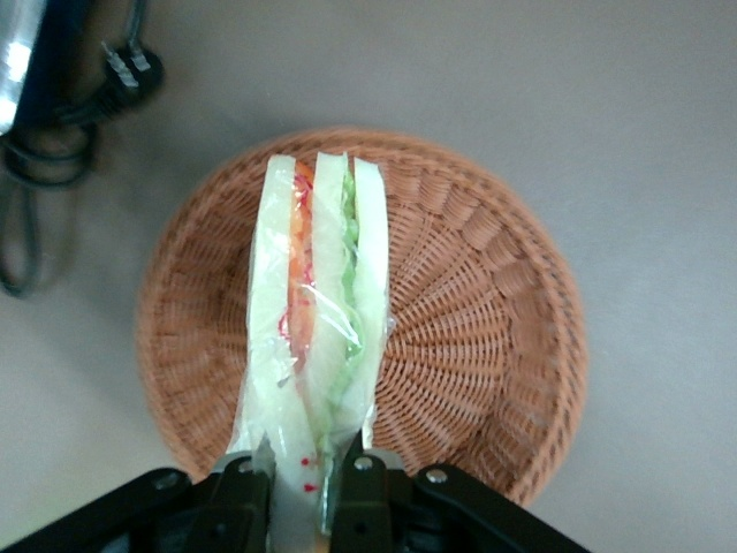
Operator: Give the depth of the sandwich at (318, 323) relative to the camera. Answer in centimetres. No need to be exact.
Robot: The camera is 13 centimeters from the sandwich at (318, 323).
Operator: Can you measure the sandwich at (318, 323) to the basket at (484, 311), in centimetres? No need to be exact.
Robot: The distance is about 20 centimeters.
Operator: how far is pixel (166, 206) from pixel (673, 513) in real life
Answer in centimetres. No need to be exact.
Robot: Approximately 45 centimeters.
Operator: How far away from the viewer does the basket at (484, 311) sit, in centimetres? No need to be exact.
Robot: Its depth is about 31 centimeters.
